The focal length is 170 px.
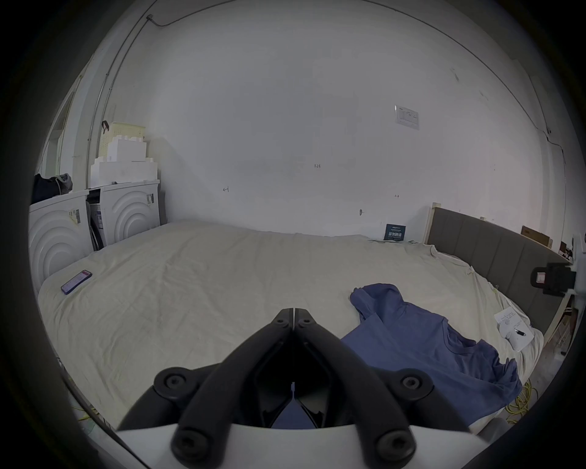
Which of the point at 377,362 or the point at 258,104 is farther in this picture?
the point at 258,104

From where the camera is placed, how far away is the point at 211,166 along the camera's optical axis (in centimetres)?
114.4

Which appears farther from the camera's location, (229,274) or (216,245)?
(216,245)

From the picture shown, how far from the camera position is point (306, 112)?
0.996m

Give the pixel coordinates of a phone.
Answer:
[77, 282]

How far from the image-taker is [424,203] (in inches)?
43.26

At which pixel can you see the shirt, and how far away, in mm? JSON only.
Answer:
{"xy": [413, 343], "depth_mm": 301}

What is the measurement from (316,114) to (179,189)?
1218mm

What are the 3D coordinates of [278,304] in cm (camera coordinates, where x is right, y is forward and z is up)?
(-4.2, 44.8, -19.0)

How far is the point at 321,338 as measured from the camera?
0.244 ft

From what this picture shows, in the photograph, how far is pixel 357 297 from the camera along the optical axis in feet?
1.495

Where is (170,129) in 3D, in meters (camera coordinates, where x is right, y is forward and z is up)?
(-1.069, 1.058, 0.917)

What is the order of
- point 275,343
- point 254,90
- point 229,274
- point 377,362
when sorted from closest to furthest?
point 275,343 → point 377,362 → point 229,274 → point 254,90

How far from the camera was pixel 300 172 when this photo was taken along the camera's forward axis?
1.122m

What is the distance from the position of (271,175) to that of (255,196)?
0.183 m

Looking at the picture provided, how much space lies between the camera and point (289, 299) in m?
0.473

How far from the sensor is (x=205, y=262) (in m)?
0.620

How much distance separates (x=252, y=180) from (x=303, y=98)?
0.701m

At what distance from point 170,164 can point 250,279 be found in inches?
51.94
